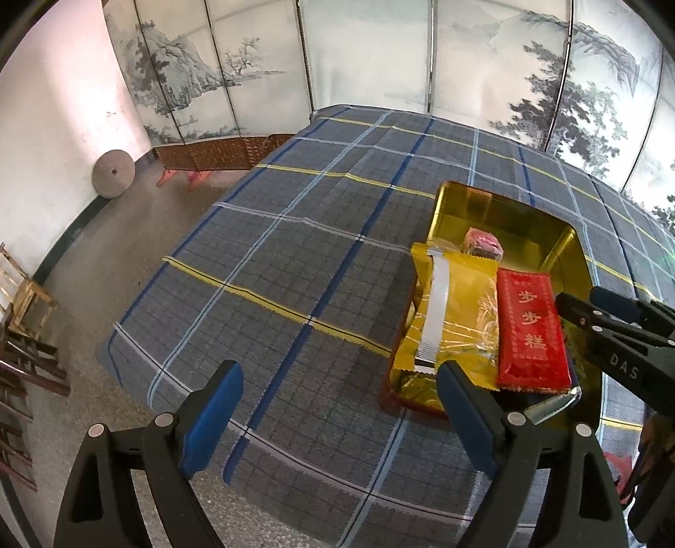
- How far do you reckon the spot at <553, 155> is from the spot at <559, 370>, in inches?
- about 41.8 inches
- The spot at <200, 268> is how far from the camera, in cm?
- about 28.0 centimeters
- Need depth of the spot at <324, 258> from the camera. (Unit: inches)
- about 10.7 inches
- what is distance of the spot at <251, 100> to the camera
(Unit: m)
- about 1.094 meters
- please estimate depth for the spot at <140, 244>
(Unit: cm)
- about 133.7 centimeters
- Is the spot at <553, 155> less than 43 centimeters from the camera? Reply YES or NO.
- NO
